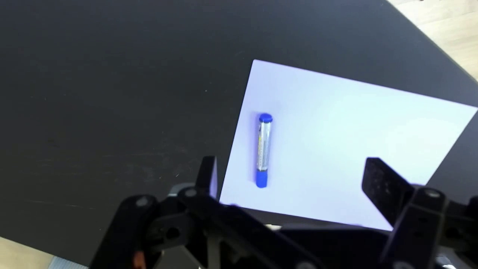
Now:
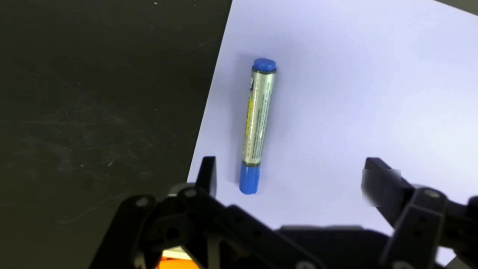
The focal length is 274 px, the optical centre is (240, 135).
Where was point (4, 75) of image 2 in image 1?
[121, 131]
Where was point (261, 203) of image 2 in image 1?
[270, 193]
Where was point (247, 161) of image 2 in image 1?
[260, 169]
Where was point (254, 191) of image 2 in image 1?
[265, 186]
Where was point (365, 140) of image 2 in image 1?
[329, 152]
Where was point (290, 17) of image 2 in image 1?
[278, 92]
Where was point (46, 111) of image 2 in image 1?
[142, 148]
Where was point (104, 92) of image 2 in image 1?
[176, 136]
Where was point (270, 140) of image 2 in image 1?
[273, 155]
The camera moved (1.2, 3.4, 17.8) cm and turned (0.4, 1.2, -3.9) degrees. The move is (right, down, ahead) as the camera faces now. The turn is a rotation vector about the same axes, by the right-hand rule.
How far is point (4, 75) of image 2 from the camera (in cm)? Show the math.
Match in image 1: (121, 131)
Lens distortion: small
Corrected for the turn = (121, 131) rotated by (-0.4, -1.2, 3.9) degrees = (115, 125)
Shift in x = 115 - 4 = 111 px
Pixels from centre = 115 - 240 = -125 px
Depth = (focal length * move right - pixels from centre * move ahead) / shift = (274 * 1.2 - (-125) * 17.8) / 111 = (328.8 - (-2225)) / 111 = 2553.8 / 111 = 23.0 cm
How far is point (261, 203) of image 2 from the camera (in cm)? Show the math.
Match in image 1: (270, 193)
Lens distortion: small
Corrected for the turn = (270, 193) rotated by (-0.4, -1.2, 3.9) degrees = (260, 197)
Shift in y = 197 - 203 = -6 px, too small to triangulate
Estimated depth ≈ 29.8 cm
